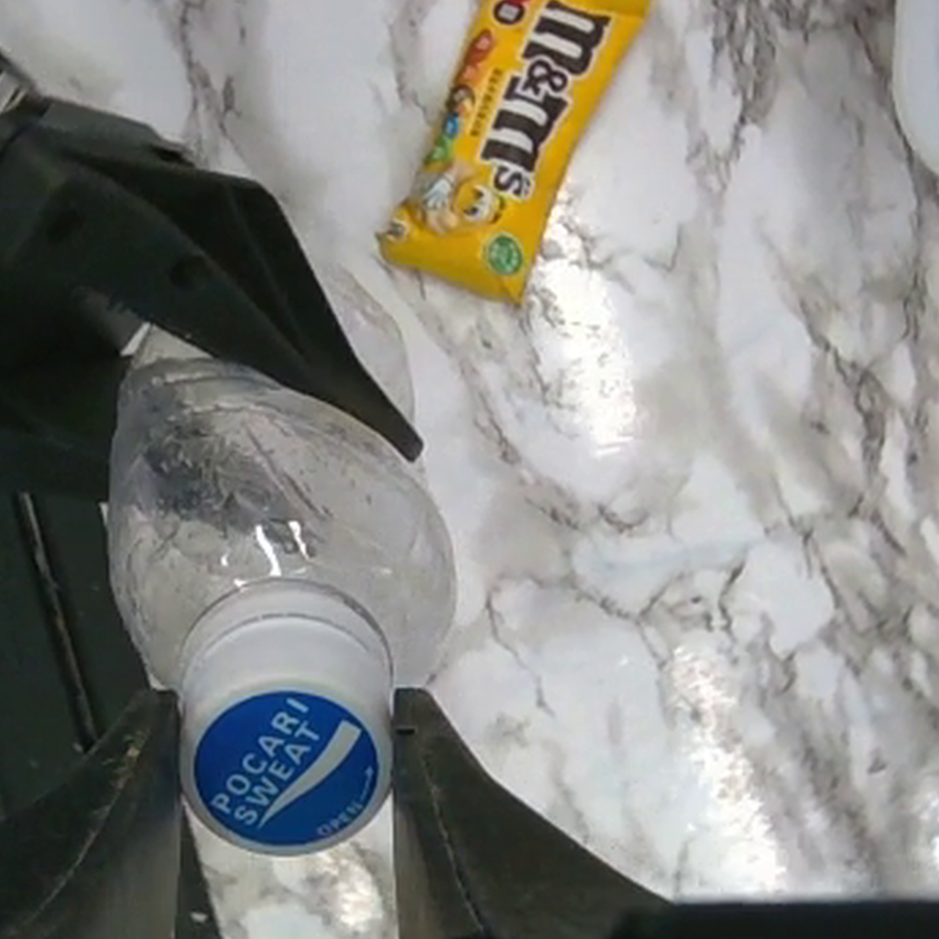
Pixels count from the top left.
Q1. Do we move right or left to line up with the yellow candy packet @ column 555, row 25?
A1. right

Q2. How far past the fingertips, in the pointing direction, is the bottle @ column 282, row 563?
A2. 1.9 cm

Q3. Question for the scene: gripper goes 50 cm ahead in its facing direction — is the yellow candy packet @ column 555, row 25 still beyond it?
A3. no

